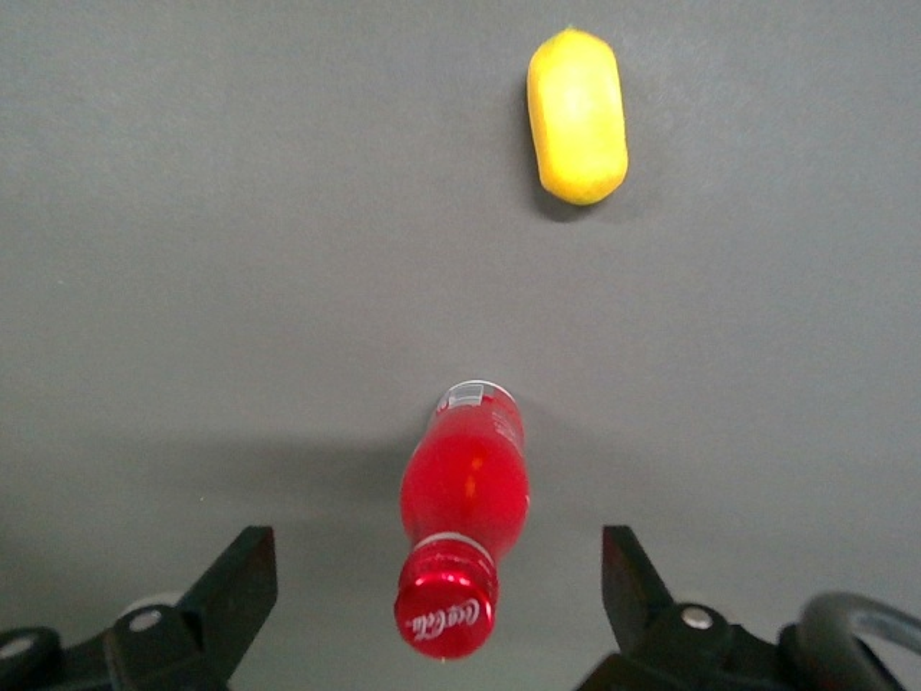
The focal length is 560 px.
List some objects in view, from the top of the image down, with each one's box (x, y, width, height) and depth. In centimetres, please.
yellow mango: [527, 27, 100, 179], 26.2 cm
red Coca-Cola bottle: [394, 381, 136, 278], 18.3 cm

